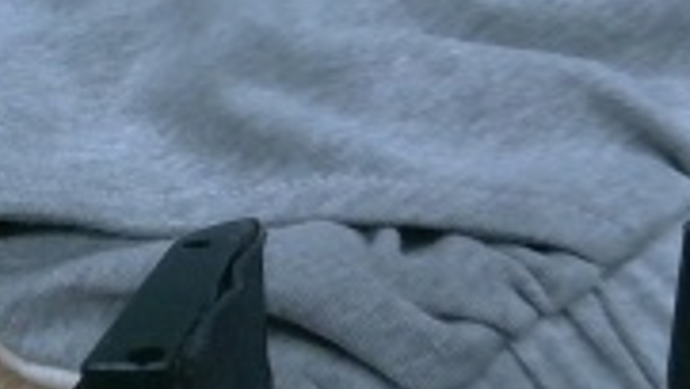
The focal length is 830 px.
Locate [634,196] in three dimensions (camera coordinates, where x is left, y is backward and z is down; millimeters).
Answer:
(-50, -141, 0)

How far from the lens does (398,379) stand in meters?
0.112

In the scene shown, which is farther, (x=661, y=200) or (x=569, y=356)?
(x=661, y=200)

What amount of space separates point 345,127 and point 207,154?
24 mm

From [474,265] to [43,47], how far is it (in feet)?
0.304

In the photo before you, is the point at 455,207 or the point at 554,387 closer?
the point at 554,387

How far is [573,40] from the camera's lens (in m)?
0.169

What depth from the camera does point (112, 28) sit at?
0.547 feet

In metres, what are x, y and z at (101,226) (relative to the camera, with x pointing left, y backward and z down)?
(0.036, -0.125, 0.005)

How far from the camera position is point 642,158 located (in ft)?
0.494

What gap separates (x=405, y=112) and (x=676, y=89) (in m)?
0.055

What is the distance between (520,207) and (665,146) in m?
0.037

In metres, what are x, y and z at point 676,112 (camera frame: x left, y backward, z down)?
(-0.064, -0.157, -0.016)

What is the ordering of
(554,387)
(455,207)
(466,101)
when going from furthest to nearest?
(466,101) → (455,207) → (554,387)

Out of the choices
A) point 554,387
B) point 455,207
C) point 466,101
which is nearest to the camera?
point 554,387

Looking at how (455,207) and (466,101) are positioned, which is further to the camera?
(466,101)

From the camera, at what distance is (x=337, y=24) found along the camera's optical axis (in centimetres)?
16.9

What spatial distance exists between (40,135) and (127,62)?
26 mm

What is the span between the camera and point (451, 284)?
124 mm

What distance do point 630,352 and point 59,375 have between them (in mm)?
79

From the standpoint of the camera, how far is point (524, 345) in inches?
4.65

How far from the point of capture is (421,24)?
0.561ft

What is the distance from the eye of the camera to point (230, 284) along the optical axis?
0.280 ft
